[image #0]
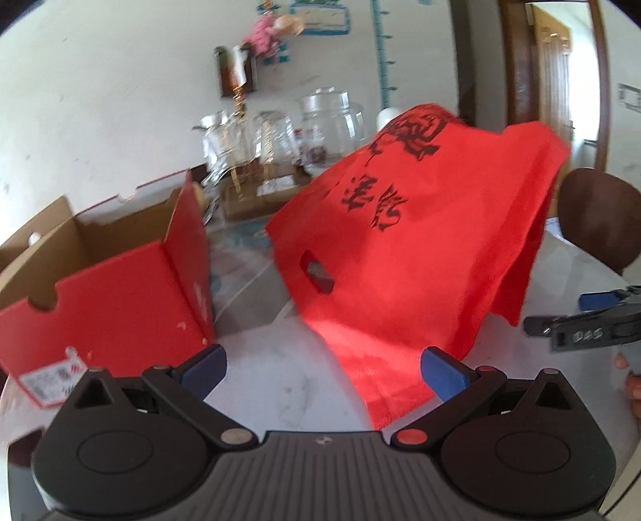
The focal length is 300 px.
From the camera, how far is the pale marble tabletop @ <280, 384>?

The camera is 244mm from the pale marble tabletop @ <280, 384>.

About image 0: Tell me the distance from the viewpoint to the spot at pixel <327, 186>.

Around 407mm.

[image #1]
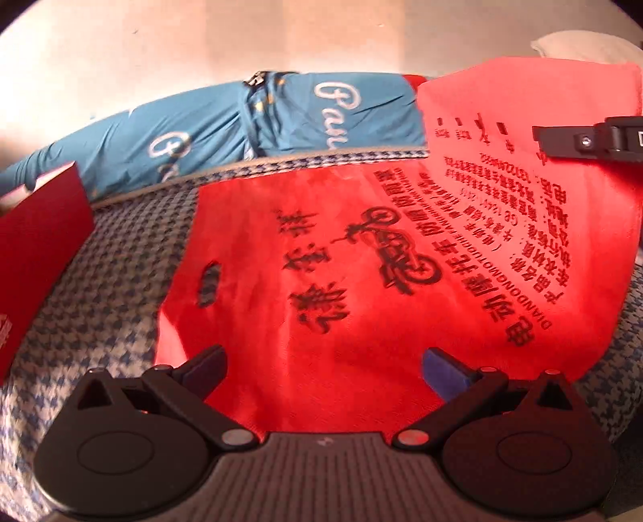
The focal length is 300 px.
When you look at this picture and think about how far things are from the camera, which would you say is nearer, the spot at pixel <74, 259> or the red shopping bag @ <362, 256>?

The red shopping bag @ <362, 256> sits closer.

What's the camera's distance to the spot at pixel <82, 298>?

Around 256mm.

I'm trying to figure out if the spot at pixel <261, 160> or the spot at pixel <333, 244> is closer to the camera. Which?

It's the spot at pixel <333, 244>.

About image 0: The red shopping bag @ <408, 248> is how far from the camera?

The depth is 221mm.

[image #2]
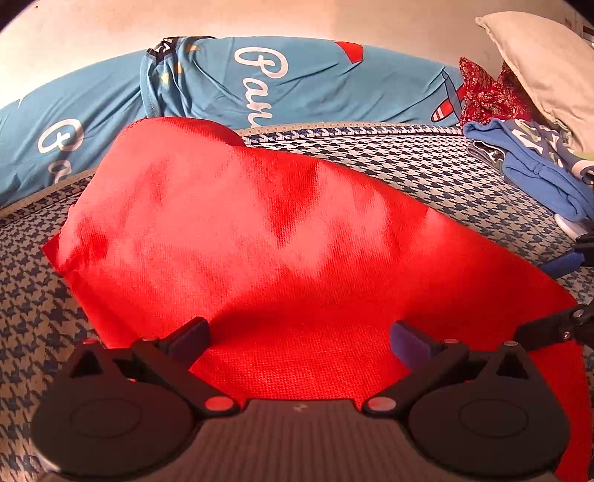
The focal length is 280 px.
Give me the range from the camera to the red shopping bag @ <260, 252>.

164mm or so.

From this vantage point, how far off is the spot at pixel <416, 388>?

Looks like 65mm.

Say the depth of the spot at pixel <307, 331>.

146mm, roughly.

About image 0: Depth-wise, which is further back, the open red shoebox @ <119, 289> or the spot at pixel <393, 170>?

The spot at pixel <393, 170>, by depth.

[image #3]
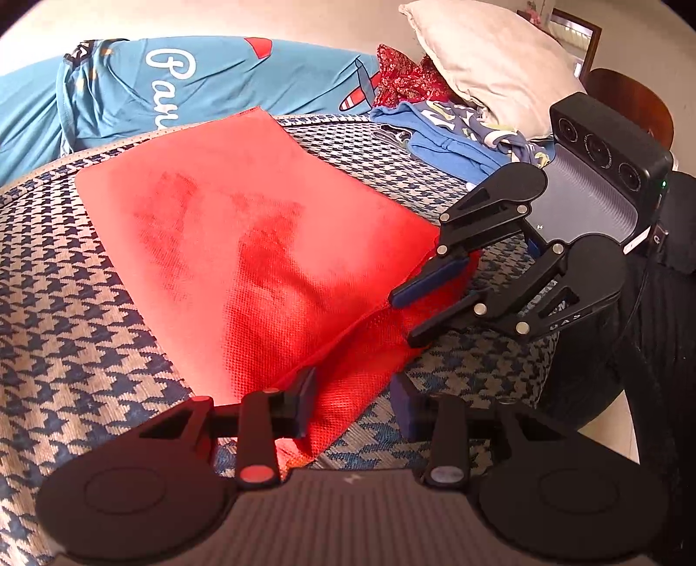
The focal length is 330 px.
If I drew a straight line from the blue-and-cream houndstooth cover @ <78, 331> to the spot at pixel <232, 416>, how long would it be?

My estimate is 140mm.

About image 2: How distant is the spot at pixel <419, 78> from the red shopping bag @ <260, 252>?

551mm

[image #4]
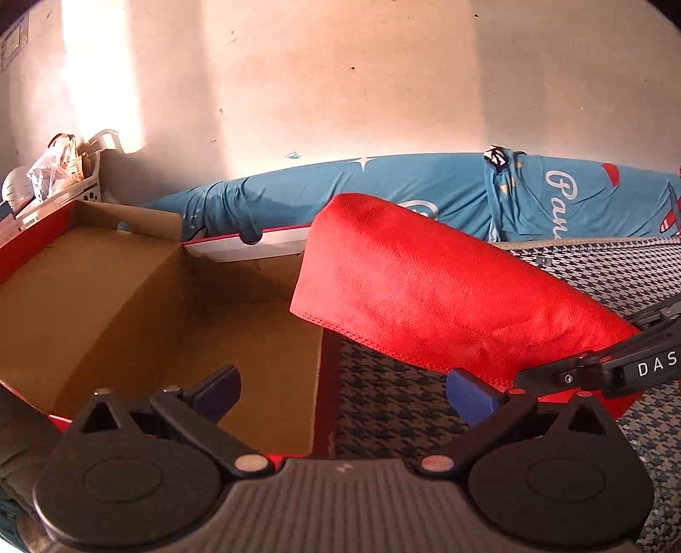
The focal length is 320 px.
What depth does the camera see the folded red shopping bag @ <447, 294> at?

172mm from the camera.

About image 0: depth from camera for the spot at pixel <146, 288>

Approximately 202mm.

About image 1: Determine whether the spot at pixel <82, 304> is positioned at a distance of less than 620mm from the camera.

yes

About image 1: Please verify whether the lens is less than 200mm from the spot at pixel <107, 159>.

no

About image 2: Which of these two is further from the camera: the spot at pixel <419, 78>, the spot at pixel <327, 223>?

That's the spot at pixel <419, 78>.

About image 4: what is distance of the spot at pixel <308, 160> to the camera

The camera is 570mm from the spot at pixel <308, 160>.

